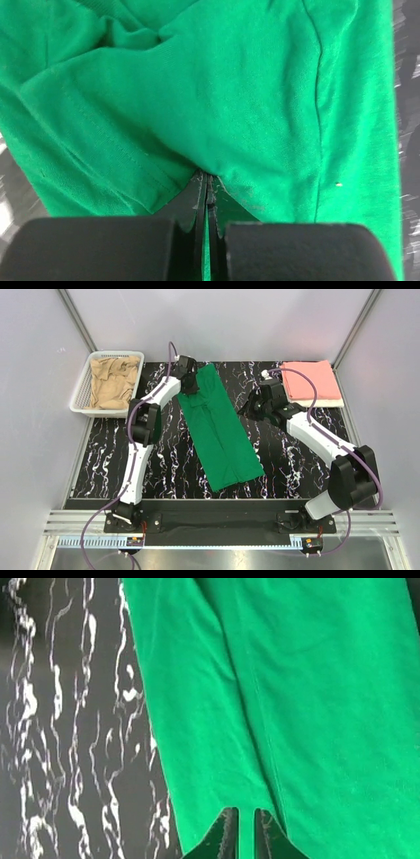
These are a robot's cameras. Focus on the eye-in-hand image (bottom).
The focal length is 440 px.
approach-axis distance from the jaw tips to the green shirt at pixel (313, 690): 142 millimetres
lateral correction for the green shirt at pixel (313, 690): right
